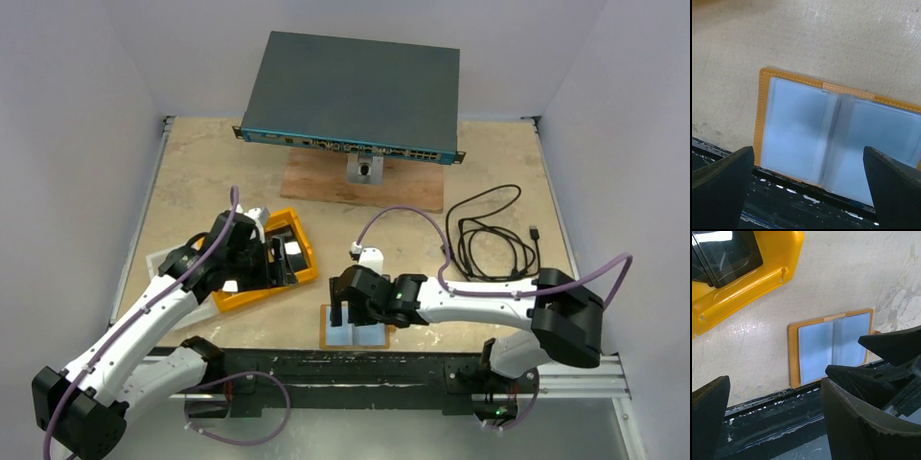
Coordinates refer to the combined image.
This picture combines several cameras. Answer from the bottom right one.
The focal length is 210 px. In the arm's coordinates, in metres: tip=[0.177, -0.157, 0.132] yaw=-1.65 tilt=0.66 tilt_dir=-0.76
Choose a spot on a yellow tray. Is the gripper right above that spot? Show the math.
Yellow tray: pixel (737, 284)
Going straight down, the gripper lands at: (733, 336)
Error right in the image ≈ 0.001 m
Error up in the image ≈ 0.062 m
Image right, in the arm's axes = (cos(yaw), sin(yaw)) = (cos(-1.65), sin(-1.65)) = (-0.079, -0.997)
Image up, in the arm's axes = (-sin(yaw), cos(yaw)) = (0.997, -0.079)
Move = error right × image right + error up × image up = 0.001 × (-0.079, -0.997) + 0.062 × (0.997, -0.079) = (0.062, -0.006) m
Target = tip + move = (0.177, -0.157) + (0.062, -0.006) = (0.239, -0.163) m
Distance to move = √(0.062² + (-0.006)²) = 0.062 m
Lined up (within 0.02 m)? 0.062 ≥ 0.02, so no
